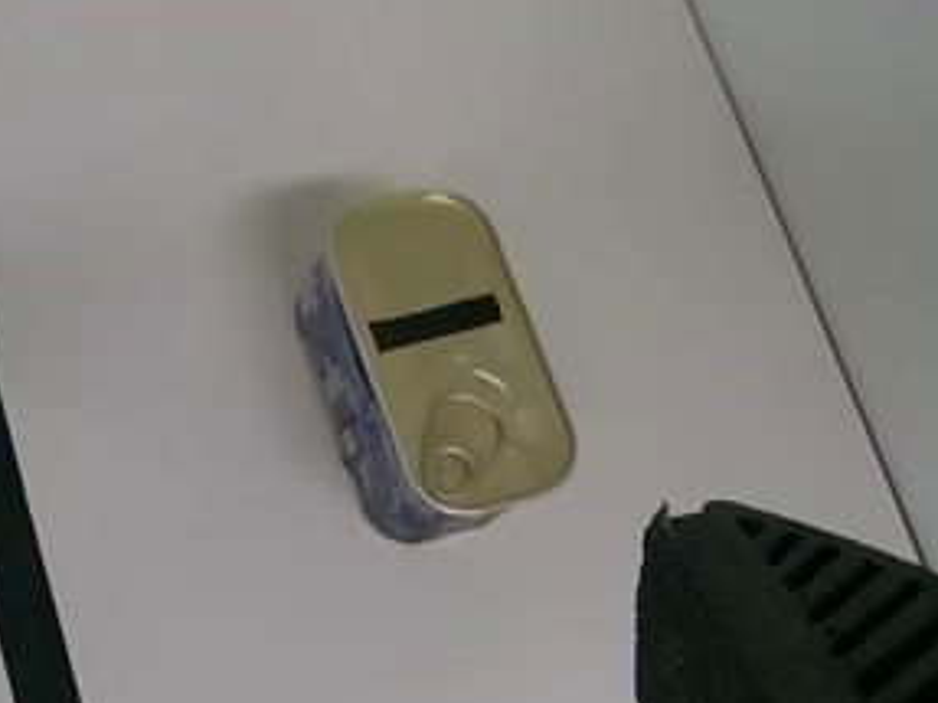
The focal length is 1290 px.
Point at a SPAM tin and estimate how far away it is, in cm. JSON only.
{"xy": [455, 429], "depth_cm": 37.4}
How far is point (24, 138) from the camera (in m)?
0.42
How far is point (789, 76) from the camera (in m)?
0.48
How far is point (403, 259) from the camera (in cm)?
38.7
